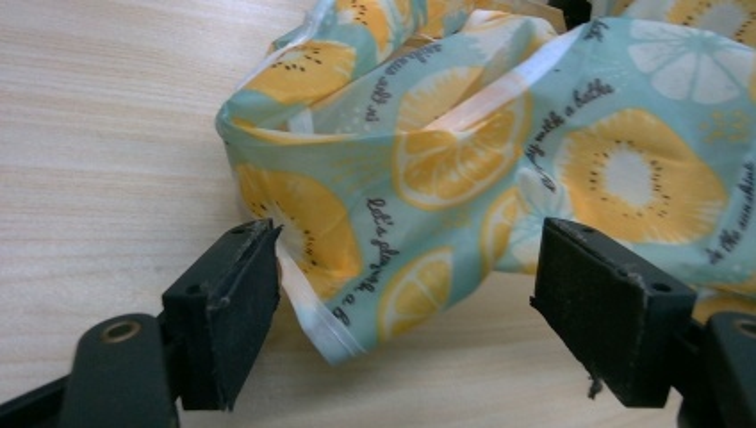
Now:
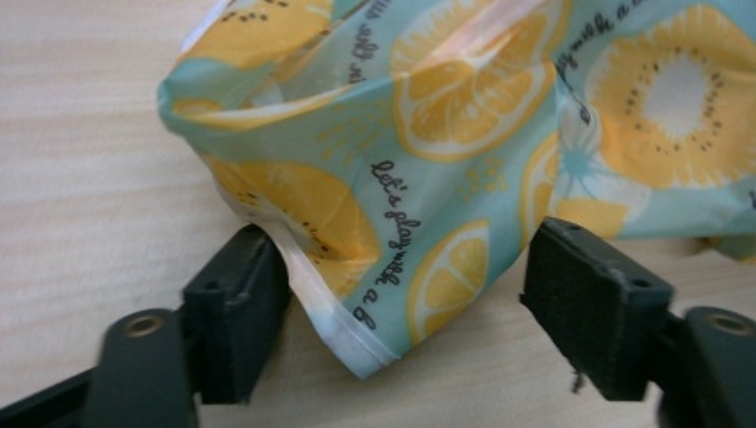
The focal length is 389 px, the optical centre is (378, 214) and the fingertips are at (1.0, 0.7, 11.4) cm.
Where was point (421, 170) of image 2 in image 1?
[407, 212]
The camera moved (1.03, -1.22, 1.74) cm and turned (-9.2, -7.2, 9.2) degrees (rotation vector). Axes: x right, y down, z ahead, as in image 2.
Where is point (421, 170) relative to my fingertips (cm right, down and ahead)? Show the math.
In image 1: (407, 212)
Lens distortion: small
Without the rotation = (407, 212) rotated by (9.2, 7.2, -9.2) degrees = (452, 140)
Disparity in x = 452 − 421 = 31 px
Pixels from centre = 452 − 378 = 74 px
Depth = (focal length × move right − pixels from centre × move ahead) / disparity = (389 × 1.03 − 74 × 1.74) / 31 = (400.67 − 128.76) / 31 = 271.91 / 31 = 8.8 cm
Right of the camera = (x − centre x) × depth / focal length = (421 − 378) × 8.8 / 389 = 1.0 cm
Down from the camera = (y − centre y) × depth / focal length = (170 − 214) × 8.8 / 389 = -1.0 cm
From the fingertips = (right, down, depth) − fingertips = (1.0, -1.0, 8.8) − (1.0, 0.7, 11.4) = (0.0, -1.7, -2.6) cm
Between the fingers? no
